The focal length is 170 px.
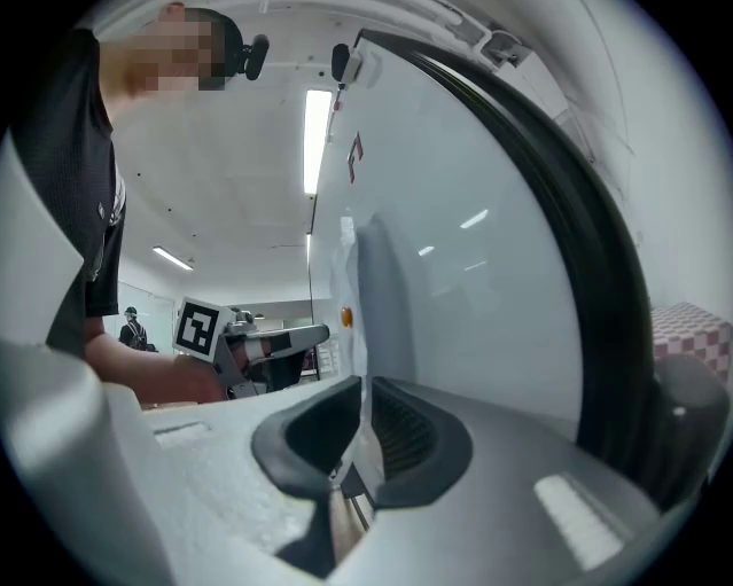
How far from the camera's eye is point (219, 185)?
7.421 feet

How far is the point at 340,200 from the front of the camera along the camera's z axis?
0.273 m

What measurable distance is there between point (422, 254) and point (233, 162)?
139.29 inches

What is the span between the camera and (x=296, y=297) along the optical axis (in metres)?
4.652

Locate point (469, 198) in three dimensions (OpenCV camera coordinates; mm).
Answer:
(44, -40, 62)

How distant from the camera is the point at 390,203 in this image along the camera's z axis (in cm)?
12.3

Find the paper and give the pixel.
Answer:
[351, 296]

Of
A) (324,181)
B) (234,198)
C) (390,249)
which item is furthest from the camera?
(234,198)

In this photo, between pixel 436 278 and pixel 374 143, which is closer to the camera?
pixel 436 278

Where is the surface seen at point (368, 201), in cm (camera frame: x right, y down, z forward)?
(0.2, -9.1, 16.0)

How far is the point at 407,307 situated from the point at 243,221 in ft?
14.801

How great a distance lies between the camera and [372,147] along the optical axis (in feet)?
0.474

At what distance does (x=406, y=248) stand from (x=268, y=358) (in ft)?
0.679

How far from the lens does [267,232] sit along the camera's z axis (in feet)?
12.249

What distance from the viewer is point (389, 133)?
0.113 metres

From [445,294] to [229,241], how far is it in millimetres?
5094

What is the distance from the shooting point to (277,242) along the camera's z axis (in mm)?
4140

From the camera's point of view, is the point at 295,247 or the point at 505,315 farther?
the point at 295,247
